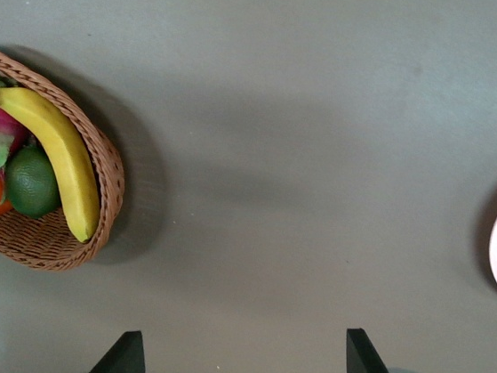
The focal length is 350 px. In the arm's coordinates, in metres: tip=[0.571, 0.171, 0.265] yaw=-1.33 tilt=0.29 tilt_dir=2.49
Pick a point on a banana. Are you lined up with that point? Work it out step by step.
Banana: pixel (23, 104)
Spot straight below the gripper: (306, 195)
Offset right in the picture ≈ -0.300 m
Offset up in the picture ≈ 0.111 m
Picture right, in the arm's axes = (cos(yaw), sin(yaw)) = (cos(-1.33), sin(-1.33)) = (0.238, -0.971)
Picture up, in the arm's axes = (-sin(yaw), cos(yaw)) = (0.971, 0.238)
Move = offset right * picture right + offset up * picture up = -0.300 * (0.238, -0.971) + 0.111 * (0.971, 0.238) = (0.036, 0.318) m
New position = tip + move = (0.571, 0.171) + (0.036, 0.318) = (0.607, 0.489) m
Length of the move = sqrt(0.036^2 + 0.318^2) = 0.320 m
Lined up (within 0.02 m)? 0.320 >= 0.02, so no
